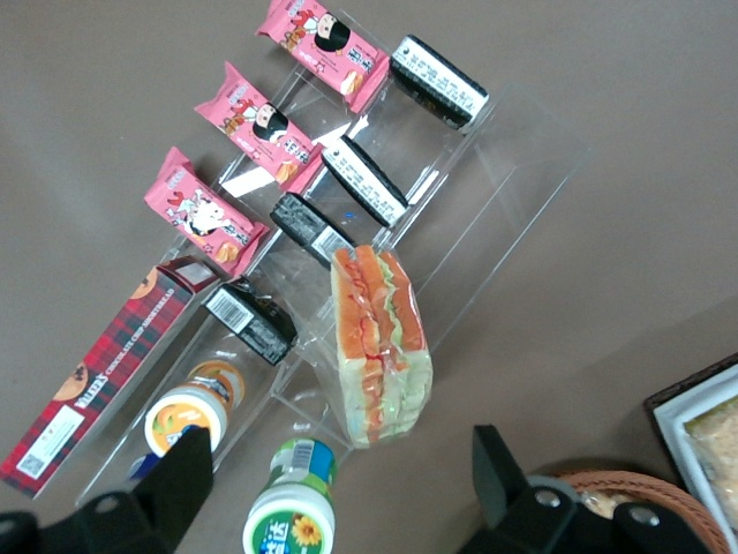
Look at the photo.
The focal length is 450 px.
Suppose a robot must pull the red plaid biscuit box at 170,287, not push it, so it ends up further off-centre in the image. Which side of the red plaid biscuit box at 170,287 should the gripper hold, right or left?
Left.
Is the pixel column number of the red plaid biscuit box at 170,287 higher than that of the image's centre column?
No.
